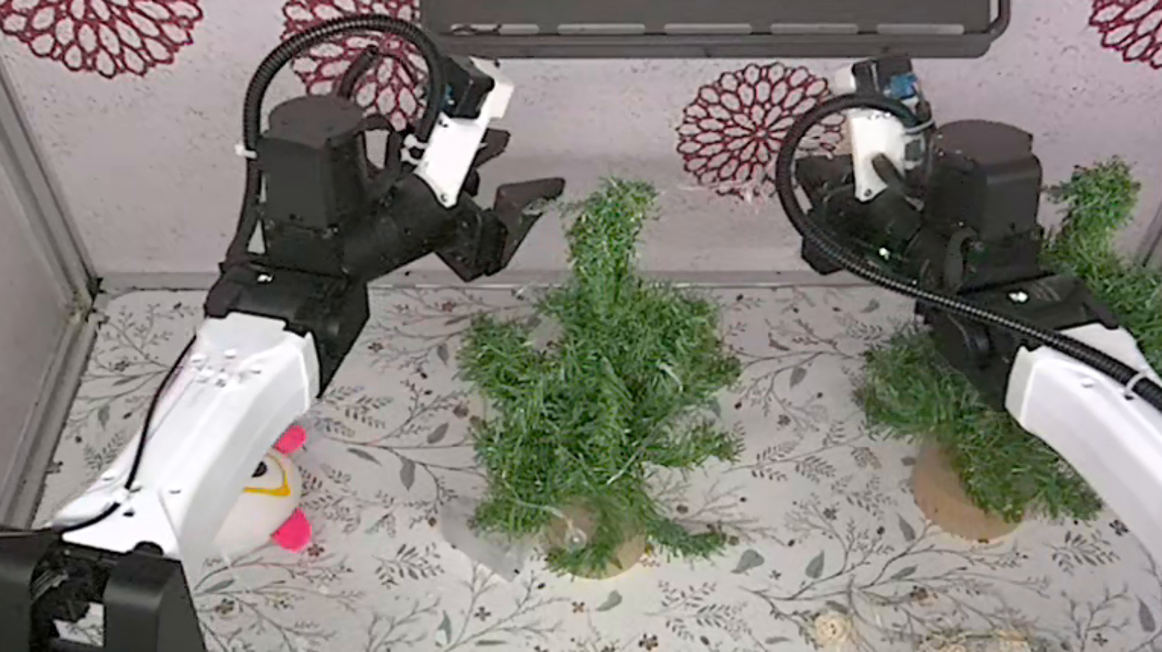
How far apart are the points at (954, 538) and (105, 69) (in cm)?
90.9
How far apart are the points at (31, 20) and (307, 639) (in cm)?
61.9
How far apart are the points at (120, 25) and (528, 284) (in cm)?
51.6
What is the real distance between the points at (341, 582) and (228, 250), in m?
0.402
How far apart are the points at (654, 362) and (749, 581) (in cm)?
27.4
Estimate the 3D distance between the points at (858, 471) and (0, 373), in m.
0.835
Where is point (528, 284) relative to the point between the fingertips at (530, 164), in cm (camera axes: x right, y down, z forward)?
0.0, 9.2, -3.1
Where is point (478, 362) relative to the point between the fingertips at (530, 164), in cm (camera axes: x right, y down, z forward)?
-3.9, 14.7, 1.1
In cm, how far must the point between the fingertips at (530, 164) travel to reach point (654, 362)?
17.4
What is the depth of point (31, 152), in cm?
112.6
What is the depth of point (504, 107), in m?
0.735
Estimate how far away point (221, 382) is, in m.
0.599
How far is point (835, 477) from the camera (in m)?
1.082
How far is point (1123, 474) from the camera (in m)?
0.574
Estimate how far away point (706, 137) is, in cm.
115.4
